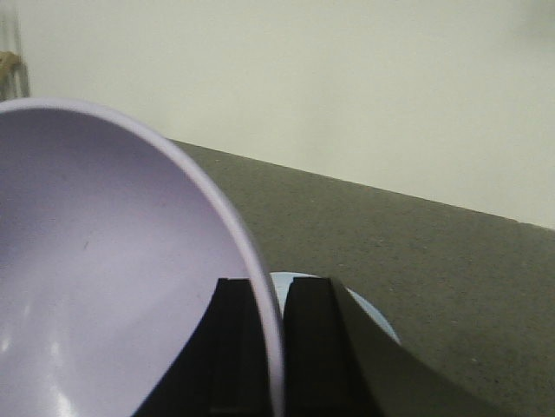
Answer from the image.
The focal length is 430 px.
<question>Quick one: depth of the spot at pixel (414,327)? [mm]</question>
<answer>471</answer>
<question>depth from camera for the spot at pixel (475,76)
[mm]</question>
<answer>588</answer>
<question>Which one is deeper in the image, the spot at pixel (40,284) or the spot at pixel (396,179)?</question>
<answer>spot at pixel (396,179)</answer>
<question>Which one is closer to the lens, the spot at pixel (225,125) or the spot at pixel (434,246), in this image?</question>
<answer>spot at pixel (434,246)</answer>
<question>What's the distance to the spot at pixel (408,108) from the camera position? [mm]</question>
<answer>643</answer>
